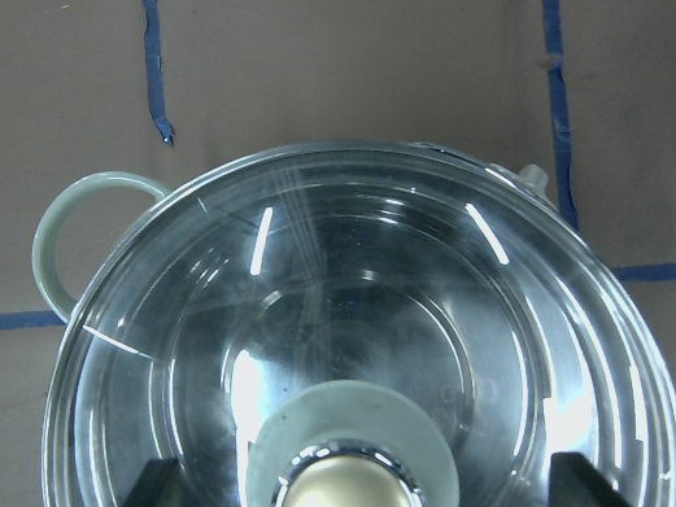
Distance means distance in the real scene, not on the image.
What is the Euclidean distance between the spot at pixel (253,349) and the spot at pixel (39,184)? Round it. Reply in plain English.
approx 18 centimeters
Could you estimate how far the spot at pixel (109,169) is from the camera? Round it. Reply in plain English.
Approximately 37 centimeters.
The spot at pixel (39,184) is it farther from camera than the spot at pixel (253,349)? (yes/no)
Yes.
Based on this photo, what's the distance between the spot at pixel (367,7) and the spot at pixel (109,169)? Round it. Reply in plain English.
Around 19 centimeters, point to point.
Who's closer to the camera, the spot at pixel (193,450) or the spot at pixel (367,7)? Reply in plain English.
The spot at pixel (193,450).
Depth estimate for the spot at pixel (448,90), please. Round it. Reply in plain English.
Looks like 36 centimeters.
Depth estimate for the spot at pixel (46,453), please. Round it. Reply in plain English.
Roughly 23 centimeters from the viewpoint.
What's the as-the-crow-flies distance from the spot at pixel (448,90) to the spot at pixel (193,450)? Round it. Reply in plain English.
About 25 centimeters apart.
